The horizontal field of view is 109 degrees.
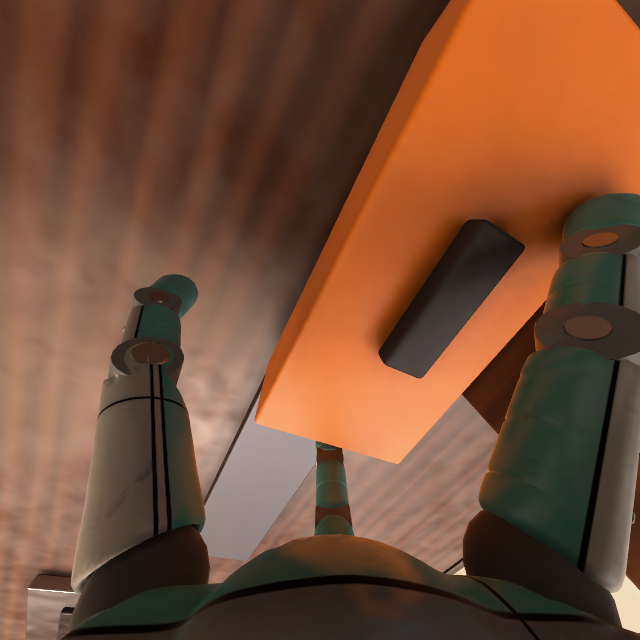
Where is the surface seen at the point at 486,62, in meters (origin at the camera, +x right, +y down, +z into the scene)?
(0.046, -0.071, 0.063)

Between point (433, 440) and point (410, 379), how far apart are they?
17.1 centimetres

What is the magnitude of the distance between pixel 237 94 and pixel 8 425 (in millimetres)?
301

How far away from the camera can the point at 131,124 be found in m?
0.12

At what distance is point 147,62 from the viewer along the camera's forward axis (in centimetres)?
10.8

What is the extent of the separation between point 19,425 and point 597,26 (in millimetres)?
384

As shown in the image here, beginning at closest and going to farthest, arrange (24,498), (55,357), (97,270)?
1. (97,270)
2. (55,357)
3. (24,498)

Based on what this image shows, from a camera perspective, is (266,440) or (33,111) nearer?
(33,111)

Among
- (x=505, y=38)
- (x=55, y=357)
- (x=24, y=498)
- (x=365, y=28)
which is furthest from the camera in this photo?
(x=24, y=498)

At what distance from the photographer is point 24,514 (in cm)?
23.3

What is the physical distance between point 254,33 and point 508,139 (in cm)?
12.4

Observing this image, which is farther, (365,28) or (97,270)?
(97,270)

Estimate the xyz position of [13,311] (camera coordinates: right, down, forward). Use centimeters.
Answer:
(-20.2, -0.6, 15.0)

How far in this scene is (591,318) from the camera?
0.171ft

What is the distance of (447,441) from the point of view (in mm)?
232

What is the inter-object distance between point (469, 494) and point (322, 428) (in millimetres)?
284

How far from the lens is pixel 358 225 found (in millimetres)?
78

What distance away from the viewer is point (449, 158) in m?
0.07

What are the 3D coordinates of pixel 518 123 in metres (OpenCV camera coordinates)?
(0.060, -0.060, 0.069)

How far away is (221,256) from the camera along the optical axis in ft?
0.48

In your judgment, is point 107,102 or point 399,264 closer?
point 399,264

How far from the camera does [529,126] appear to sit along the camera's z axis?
0.07 meters

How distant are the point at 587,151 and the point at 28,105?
0.24 m
